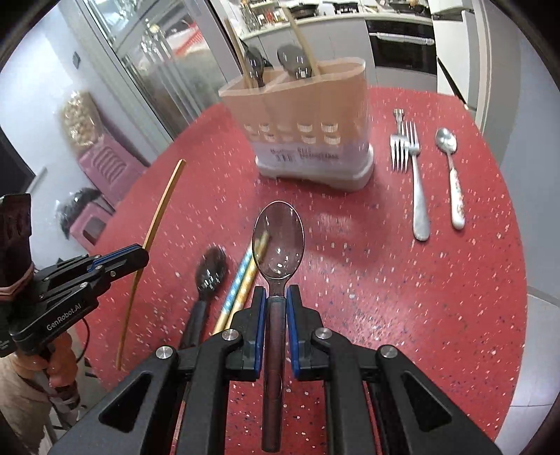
1. What is the distance between the camera and the translucent brown spoon near (279, 241)? (Use 'absent' if it's out of view.)
136mm.
2. Point to a dark spoon, then give the depth in mm. (Use 'absent' if it's out of view.)
(209, 269), 220mm
3. I wonder if the point at (420, 267) is further away from the camera than the point at (95, 235).
No.
4. Which is the far one, the point at (384, 392) or the ceramic-handled spoon near (451, 164)? (Use 'absent' if it's out of view.)
The ceramic-handled spoon near (451, 164).
5. From the camera's point of view, is the holder near (304, 116) more than 73mm away? (Use 'absent' if it's out of view.)
Yes.
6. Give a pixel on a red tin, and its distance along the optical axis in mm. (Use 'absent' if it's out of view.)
absent
